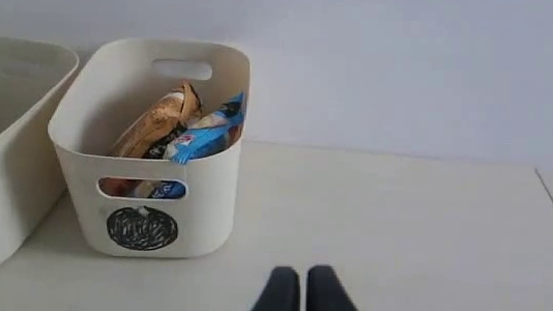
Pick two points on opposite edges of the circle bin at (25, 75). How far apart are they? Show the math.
Actual size ≈ 22.0 cm
Opposite edges: (29, 40), (29, 233)
Size in the image = 233 - 40 = 193 px
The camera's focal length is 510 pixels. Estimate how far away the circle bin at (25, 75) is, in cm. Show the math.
Distance from the camera = focal length · actual size / size in the image = 510 · 22.0 / 193 = 58.1 cm
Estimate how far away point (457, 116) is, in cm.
68.0
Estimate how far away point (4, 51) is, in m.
0.600
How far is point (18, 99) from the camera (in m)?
0.630
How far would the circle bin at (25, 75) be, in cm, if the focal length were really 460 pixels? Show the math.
Distance from the camera = focal length · actual size / size in the image = 460 · 22.0 / 193 = 52.4 cm
